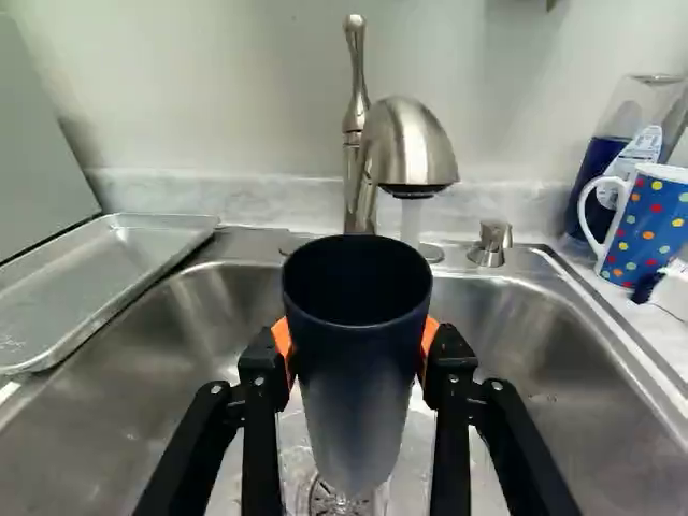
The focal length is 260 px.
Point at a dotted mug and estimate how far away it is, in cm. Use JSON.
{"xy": [648, 230], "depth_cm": 29.1}
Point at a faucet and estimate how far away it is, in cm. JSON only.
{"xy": [398, 147], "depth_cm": 14.4}
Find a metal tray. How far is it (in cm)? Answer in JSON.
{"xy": [62, 289], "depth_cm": 33.5}
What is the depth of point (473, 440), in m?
0.372
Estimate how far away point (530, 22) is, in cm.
32.2
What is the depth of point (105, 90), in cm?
41.1
